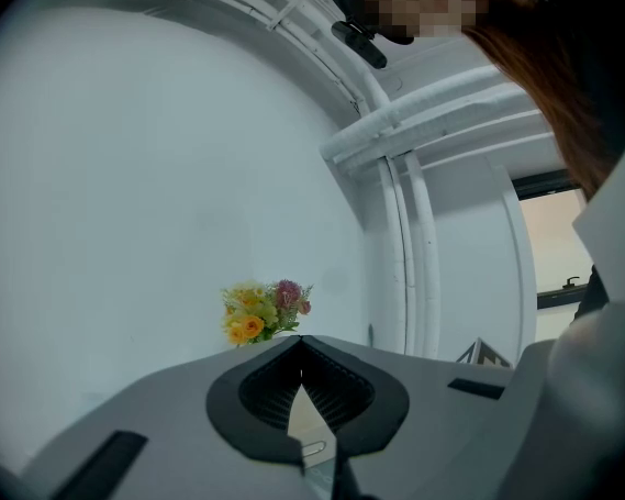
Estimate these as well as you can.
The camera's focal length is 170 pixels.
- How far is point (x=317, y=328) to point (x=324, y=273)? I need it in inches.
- Approx. 11.4in.
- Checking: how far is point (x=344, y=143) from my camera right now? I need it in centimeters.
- Approx. 99.2cm.
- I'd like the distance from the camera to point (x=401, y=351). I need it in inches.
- Approx. 31.2in.
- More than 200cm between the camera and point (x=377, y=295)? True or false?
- False.
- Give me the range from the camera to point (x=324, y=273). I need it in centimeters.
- Approx. 89.1cm.
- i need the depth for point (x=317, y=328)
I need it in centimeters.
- Approx. 78.6cm.
